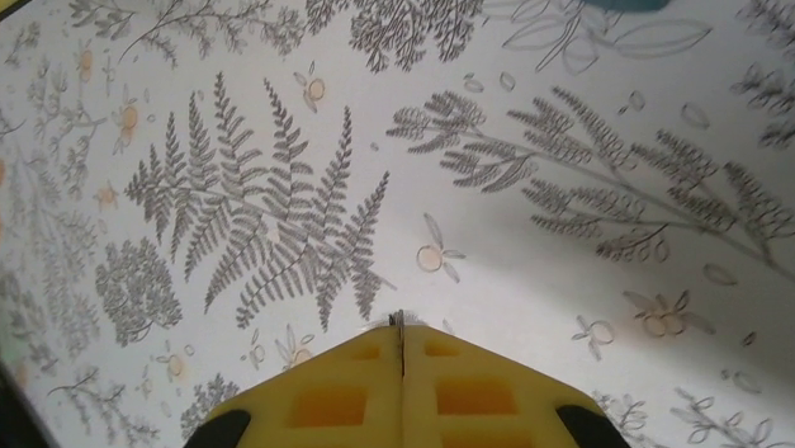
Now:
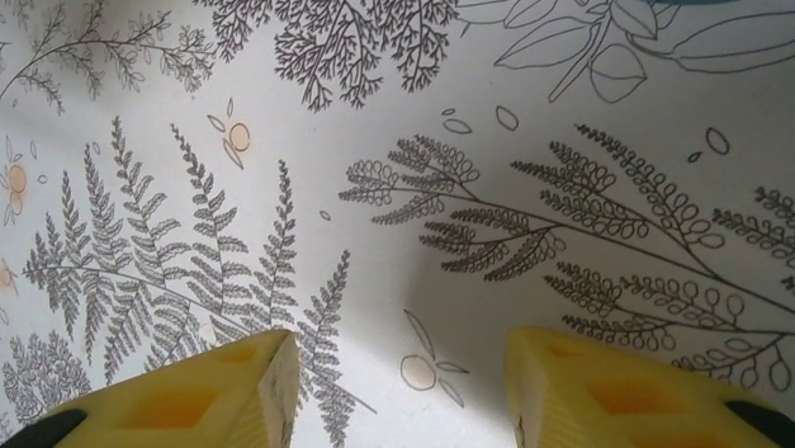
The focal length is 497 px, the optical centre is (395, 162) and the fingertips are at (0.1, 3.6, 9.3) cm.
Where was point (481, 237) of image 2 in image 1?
[482, 162]
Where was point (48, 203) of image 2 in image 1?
[154, 137]
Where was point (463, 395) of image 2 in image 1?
[459, 273]
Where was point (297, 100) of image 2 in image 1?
[363, 64]
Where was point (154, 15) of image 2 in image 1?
out of view
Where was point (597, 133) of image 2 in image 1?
[564, 93]
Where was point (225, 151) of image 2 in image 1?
[304, 99]
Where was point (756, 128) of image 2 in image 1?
[660, 93]
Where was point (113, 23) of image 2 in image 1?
[227, 2]
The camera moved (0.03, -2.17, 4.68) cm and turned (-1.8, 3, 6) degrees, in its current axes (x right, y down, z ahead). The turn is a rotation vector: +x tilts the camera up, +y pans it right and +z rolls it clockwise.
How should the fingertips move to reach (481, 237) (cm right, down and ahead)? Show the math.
Match in image 1: (482, 162)
Lens distortion: small
Without the rotation = (482, 162) rotated by (1.8, -3, -6) degrees = (454, 139)
Parallax in y = 139 − 237 = -98 px
Pixels from centre = 139 − 162 = -23 px
Depth = (focal length × move down − pixels from centre × move ahead) ÷ parallax = (497 × (-2.17) − (-23) × 4.68) ÷ (-98) = (-1078.49 − (-107.64)) ÷ (-98) = -970.85 ÷ (-98) = 9.9 cm
Right of the camera = (x − centre x) × depth ÷ focal length = (481 − 395) × 9.9 ÷ 497 = 1.7 cm
Down from the camera = (y − centre y) × depth ÷ focal length = (237 − 162) × 9.9 ÷ 497 = 1.5 cm
Offset = (right, down, depth) − fingertips = (1.7, 1.5, 9.9) − (0.1, 3.6, 9.3) = (1.6, -2.1, 0.6) cm
Between the fingers? maybe
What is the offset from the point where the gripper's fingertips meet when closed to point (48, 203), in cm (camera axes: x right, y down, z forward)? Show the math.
Match in image 1: (154, 137)
Lens distortion: small
Without the rotation = (154, 137) rotated by (1.8, -3, -6) degrees = (119, 148)
Parallax in x = 119 − 48 = 71 px
Pixels from centre = 119 − 395 = -276 px
Depth = (focal length × move right − pixels from centre × move ahead) ÷ parallax = (497 × 0.03 − (-276) × 4.68) ÷ 71 = (14.91 − (-1291.68)) ÷ 71 = 1306.59 ÷ 71 = 18.4 cm
Right of the camera ≈ -13.1 cm
Down from the camera ≈ 1.6 cm
Offset = (right, down, depth) − fingertips = (-13.1, 1.6, 18.4) − (0.1, 3.6, 9.3) = (-13.2, -2.0, 9.1) cm
Between the fingers? no
